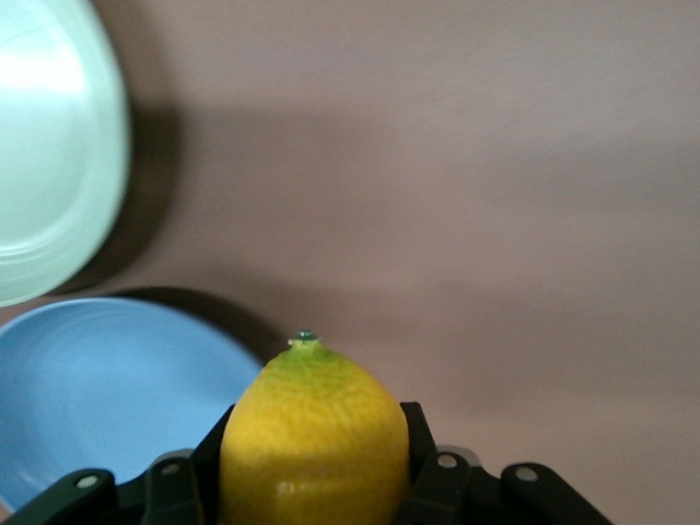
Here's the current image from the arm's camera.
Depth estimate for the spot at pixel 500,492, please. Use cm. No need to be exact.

11 cm

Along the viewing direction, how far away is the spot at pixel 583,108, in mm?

201 mm

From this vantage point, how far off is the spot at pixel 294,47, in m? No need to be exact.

0.20 m

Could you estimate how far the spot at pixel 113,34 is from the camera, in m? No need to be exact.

0.20 m

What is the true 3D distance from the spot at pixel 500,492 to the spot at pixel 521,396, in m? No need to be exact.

0.17 m

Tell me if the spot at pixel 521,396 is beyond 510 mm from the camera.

no

